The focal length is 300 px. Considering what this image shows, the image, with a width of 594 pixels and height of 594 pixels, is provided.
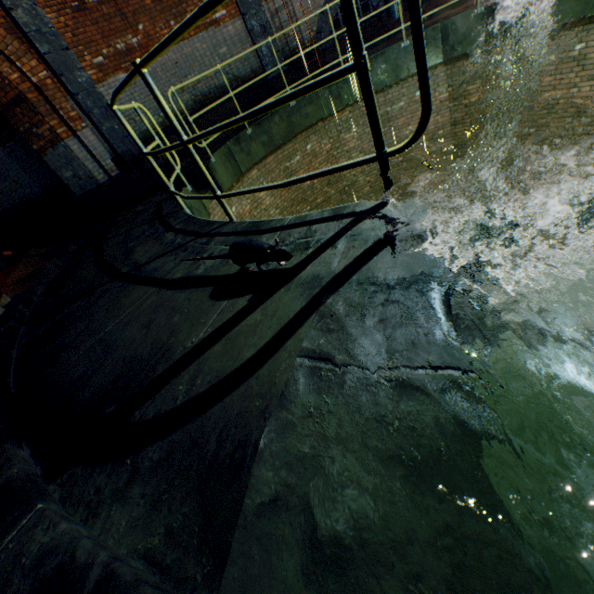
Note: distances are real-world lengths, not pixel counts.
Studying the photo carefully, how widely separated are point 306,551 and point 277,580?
91 mm

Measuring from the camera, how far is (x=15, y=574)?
0.88 metres

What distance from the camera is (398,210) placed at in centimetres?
180

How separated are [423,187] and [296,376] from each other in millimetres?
9659

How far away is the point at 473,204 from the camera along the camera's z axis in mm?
8984

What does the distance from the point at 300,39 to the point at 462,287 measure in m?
11.2

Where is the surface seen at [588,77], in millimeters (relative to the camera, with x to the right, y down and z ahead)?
(5524, -4154, 5621)

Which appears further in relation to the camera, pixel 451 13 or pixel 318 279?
pixel 451 13

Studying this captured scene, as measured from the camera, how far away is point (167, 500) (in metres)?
0.98

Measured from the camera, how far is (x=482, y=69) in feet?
22.1

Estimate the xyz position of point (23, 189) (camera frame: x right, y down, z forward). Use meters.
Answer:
(-7.81, -3.06, 8.48)

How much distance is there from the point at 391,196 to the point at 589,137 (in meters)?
7.42

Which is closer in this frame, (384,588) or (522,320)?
(384,588)

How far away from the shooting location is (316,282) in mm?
1515

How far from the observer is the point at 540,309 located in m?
1.31

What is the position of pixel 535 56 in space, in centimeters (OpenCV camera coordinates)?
(488, -492, 607)

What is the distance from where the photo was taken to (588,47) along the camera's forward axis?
539cm

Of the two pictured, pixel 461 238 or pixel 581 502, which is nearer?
pixel 581 502

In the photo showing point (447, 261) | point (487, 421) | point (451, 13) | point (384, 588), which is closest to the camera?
point (384, 588)

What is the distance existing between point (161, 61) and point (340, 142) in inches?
216

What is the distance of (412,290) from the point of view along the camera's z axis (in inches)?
51.3

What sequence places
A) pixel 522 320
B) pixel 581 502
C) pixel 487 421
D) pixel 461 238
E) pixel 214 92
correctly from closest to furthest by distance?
pixel 581 502 → pixel 487 421 → pixel 522 320 → pixel 214 92 → pixel 461 238

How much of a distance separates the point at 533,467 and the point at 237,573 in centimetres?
85
